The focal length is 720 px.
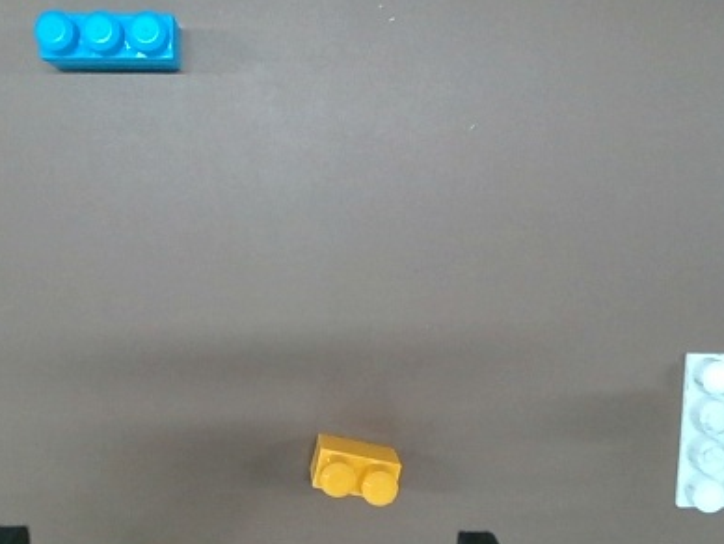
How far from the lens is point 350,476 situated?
0.529 meters

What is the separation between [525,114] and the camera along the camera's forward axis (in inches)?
22.22

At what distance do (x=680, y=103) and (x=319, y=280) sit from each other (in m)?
0.310

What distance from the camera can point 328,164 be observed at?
551 mm

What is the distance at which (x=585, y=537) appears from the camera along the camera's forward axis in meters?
0.606

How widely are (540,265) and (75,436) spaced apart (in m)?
0.388

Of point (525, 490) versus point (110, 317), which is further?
point (525, 490)

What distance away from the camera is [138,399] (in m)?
0.550

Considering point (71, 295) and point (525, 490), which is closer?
point (71, 295)

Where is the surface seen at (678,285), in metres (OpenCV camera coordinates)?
(0.248, 0.011, 0.593)

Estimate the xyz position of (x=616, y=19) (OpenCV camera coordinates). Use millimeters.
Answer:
(192, -191, 566)

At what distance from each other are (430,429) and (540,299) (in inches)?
5.28

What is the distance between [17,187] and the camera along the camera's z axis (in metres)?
0.524

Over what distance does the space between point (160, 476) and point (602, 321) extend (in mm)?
370

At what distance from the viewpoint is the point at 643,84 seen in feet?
1.880

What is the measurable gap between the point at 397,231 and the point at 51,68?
0.948 ft

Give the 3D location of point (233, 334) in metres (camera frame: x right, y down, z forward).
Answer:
(-0.100, 0.049, 0.554)

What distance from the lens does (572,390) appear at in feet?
1.940

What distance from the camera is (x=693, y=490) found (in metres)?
0.607

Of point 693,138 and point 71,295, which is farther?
point 693,138

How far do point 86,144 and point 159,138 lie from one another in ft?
0.180
